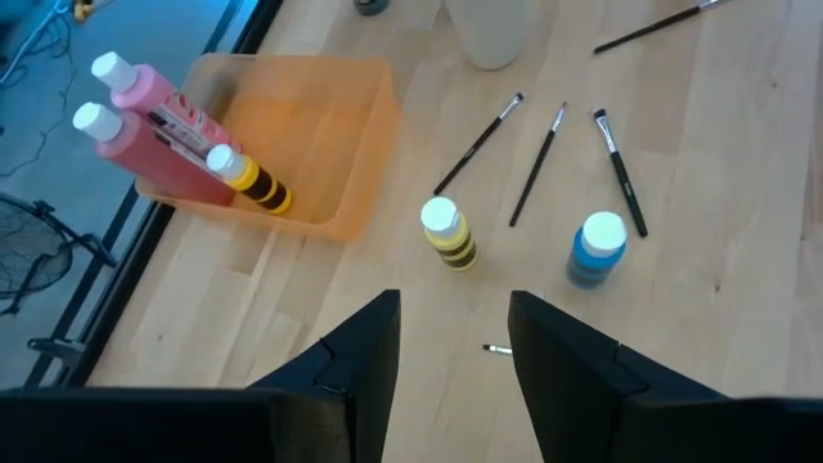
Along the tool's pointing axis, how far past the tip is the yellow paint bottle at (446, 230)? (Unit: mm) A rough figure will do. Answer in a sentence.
The approach depth from the fingertips to the yellow paint bottle at (446, 230) is about 189 mm.
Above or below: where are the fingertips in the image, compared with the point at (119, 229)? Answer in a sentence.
In the image, the fingertips are below the point at (119, 229).
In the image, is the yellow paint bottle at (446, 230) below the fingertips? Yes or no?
No.
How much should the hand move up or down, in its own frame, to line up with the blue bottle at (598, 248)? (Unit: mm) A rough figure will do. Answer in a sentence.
The TCP, moving up or down in the end effector's frame to center on the blue bottle at (598, 248), needs to go 44 mm down.
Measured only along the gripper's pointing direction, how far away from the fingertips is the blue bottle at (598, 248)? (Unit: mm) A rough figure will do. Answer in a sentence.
In the pointing direction, the distance still to close between the jaws and the blue bottle at (598, 248) is 152 mm.
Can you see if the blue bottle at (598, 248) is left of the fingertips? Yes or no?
no
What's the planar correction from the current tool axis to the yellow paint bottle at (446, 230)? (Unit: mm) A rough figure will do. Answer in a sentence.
Aligning the claw with the yellow paint bottle at (446, 230) in gripper coordinates takes 12 mm right and 44 mm down.
